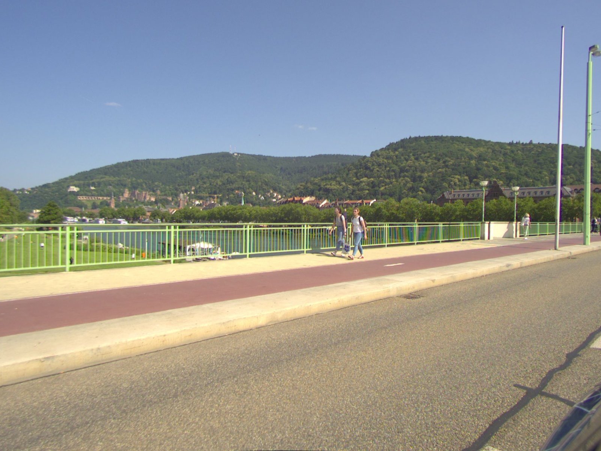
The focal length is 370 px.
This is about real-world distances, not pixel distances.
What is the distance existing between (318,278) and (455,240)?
15474 millimetres

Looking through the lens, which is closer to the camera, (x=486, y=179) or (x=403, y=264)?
(x=403, y=264)

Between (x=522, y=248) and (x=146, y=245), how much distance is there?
1553 centimetres

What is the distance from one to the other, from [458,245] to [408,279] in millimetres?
10568

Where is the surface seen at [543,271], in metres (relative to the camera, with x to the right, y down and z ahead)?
(7.05, 1.29, 11.16)

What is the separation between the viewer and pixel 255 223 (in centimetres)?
1165

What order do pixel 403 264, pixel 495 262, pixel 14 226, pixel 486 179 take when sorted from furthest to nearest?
1. pixel 486 179
2. pixel 495 262
3. pixel 403 264
4. pixel 14 226

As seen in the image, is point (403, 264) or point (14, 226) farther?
point (403, 264)

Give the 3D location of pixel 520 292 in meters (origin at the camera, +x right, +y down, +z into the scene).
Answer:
(4.56, 1.34, 7.94)

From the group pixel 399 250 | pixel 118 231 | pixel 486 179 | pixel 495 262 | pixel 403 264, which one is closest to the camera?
pixel 118 231

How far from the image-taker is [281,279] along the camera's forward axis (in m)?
7.89

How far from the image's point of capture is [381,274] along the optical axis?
8702 mm

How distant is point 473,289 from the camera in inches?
323

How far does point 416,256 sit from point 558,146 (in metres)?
9.94

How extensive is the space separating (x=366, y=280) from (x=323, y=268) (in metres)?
1.89

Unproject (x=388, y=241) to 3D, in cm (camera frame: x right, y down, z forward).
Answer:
(383, 69, 1651)

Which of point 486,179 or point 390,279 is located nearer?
point 390,279

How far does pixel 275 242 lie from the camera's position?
12.1 meters

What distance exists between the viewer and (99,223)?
852 cm

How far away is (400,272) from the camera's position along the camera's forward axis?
9240 mm

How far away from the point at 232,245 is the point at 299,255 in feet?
7.76

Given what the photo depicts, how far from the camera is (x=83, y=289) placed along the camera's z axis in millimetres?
6391

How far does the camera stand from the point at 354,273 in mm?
8878
